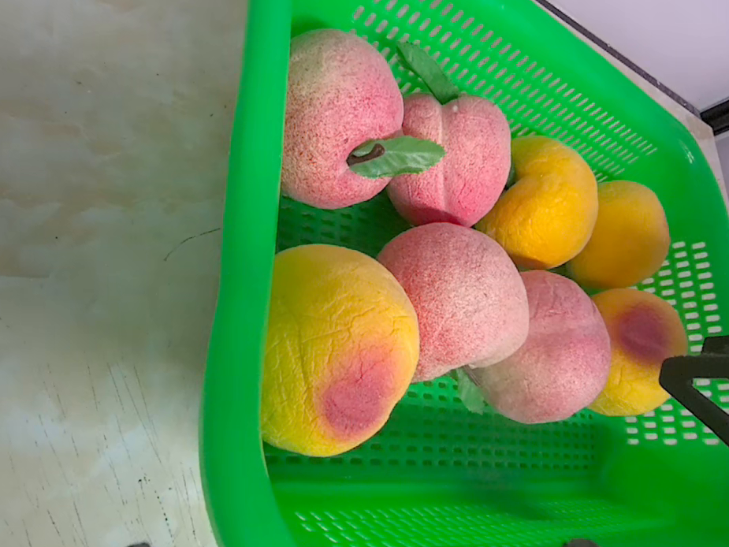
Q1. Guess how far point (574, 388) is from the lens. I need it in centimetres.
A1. ~27.5 cm.

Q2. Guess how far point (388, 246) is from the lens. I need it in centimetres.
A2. ~25.8 cm.

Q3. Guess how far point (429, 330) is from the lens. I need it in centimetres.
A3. ~23.3 cm.

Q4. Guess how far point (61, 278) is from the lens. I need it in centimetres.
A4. ~19.9 cm.

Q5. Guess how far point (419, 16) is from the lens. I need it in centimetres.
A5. ~25.9 cm.

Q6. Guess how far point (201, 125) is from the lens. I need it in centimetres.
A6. ~25.2 cm.

